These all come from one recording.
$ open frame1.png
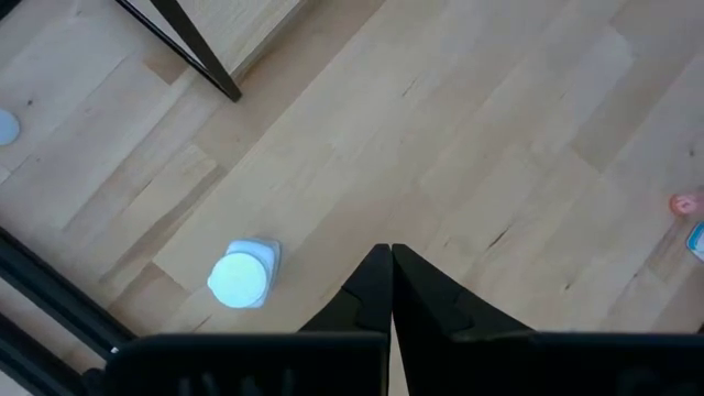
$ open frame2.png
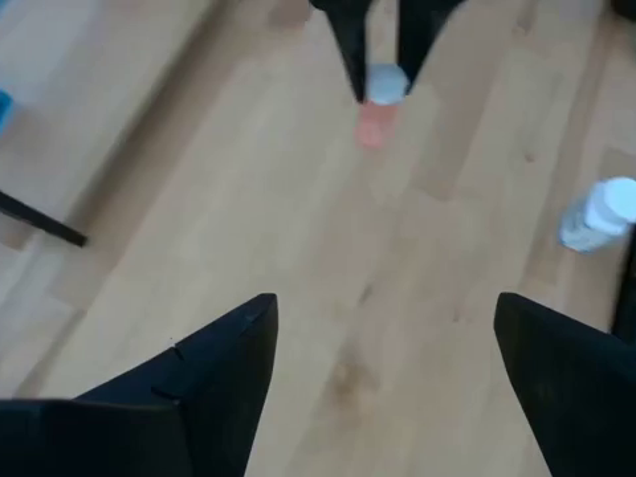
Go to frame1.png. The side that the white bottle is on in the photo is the left.
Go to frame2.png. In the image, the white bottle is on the right.
